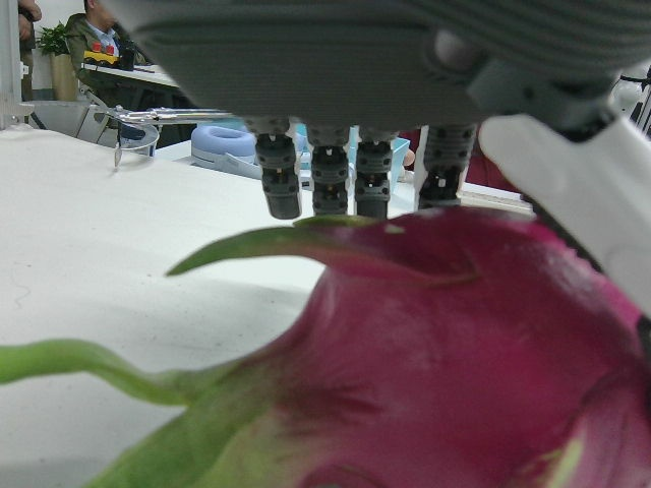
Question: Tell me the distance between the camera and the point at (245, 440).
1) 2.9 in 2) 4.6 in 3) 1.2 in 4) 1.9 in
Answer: 2

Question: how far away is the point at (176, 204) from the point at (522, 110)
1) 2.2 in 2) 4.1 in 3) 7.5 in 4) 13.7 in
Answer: 4

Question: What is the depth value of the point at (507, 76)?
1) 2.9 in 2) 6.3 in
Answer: 1

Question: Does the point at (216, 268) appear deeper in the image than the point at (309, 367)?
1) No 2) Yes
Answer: 2

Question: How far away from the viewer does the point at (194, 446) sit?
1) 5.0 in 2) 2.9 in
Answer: 1

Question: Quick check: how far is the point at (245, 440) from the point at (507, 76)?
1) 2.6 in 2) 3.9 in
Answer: 2

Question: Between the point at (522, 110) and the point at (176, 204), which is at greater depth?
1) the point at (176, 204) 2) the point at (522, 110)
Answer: 1

